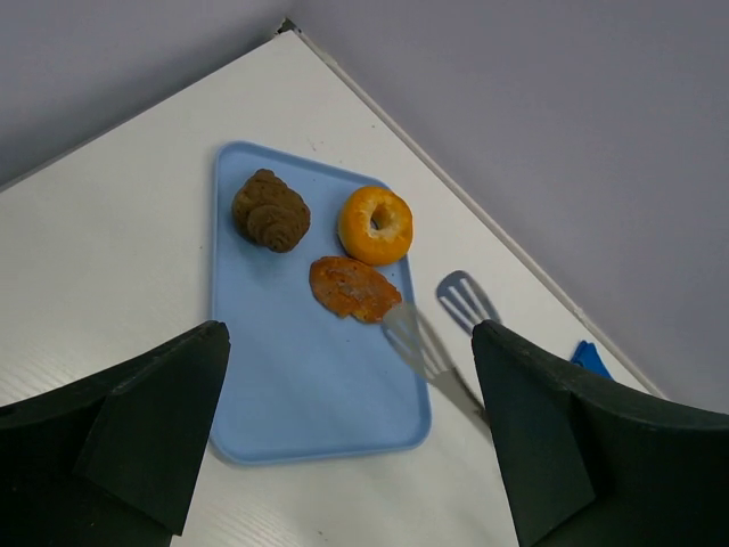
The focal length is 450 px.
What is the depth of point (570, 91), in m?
0.50
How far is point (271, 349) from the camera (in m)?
0.40
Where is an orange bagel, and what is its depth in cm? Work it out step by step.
Location: (376, 219)
Edge pixels: (375, 187), (375, 264)
Apparent size = 264 - 187 = 77 px
Real size: about 8.7 cm
Distance = focal length * real size / apparent size = 450 * 8.7 / 77 = 50.8 cm
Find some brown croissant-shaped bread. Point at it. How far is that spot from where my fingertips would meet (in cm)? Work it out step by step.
Where the fingertips would meet: pixel (350, 328), depth: about 14.9 cm
Brown croissant-shaped bread: pixel (271, 215), depth: about 39.0 cm
Forward = object depth - fingertip depth = 39.0 - 14.9 = 24.1 cm
Right of the fingertips: about -7.8 cm
Down from the fingertips: about -7.2 cm
Total distance = sqrt(forward^2 + right^2 + down^2) = sqrt(24.1^2 + (-7.8)^2 + (-7.2)^2) = 26.3 cm
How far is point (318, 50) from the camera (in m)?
0.60
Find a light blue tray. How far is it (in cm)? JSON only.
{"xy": [317, 386], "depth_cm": 40.5}
